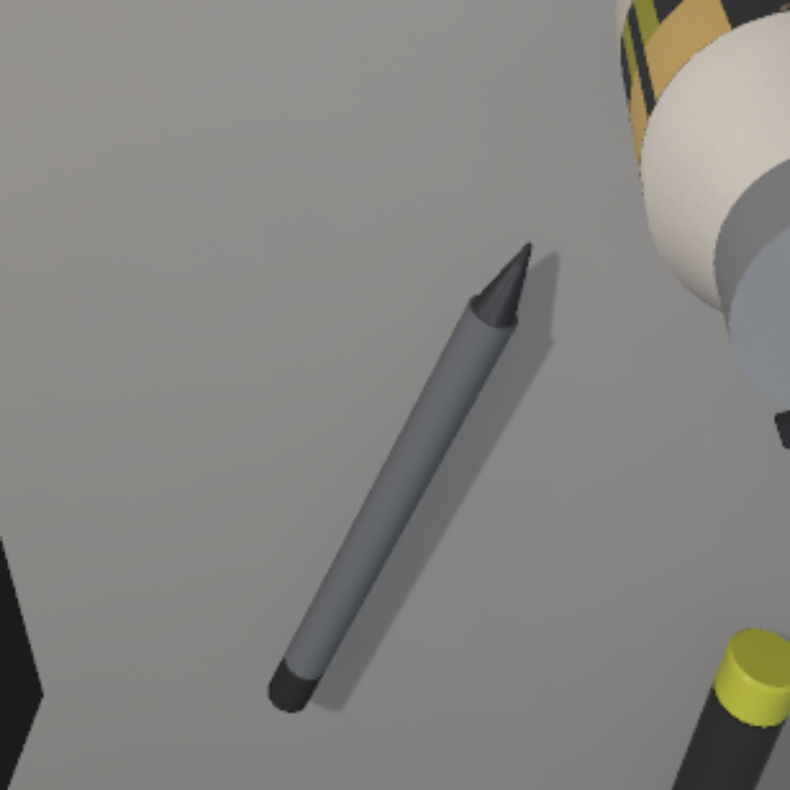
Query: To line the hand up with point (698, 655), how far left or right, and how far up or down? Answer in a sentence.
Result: Aligning the claw with point (698, 655) in the gripper's own frame takes 0.053 meters right and 0.159 meters down.
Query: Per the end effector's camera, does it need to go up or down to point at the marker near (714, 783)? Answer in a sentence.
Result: As shown by the wrist cam, the gripper reaches the marker near (714, 783) in aim by moving down.
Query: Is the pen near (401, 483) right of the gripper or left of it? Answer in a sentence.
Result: Compared with the jaws, the pen near (401, 483) is off to the left.
